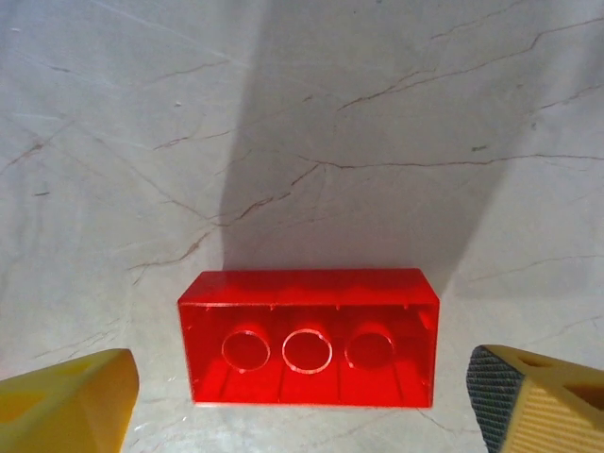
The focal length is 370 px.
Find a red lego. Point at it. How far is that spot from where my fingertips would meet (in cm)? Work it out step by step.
Where the fingertips would meet: at (303, 367), depth ≈ 9.3 cm
Red lego: at (274, 337), depth ≈ 9.7 cm
Forward = object depth - fingertip depth = 9.7 - 9.3 = 0.4 cm
Right of the fingertips ≈ -0.8 cm
Down from the fingertips ≈ -0.6 cm
Straight-line distance = √(forward² + right² + down²) = √(0.4² + (-0.8)² + (-0.6)²) = 1.1 cm
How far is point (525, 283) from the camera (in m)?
0.11
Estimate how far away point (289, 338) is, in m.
0.10
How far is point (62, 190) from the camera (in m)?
0.11
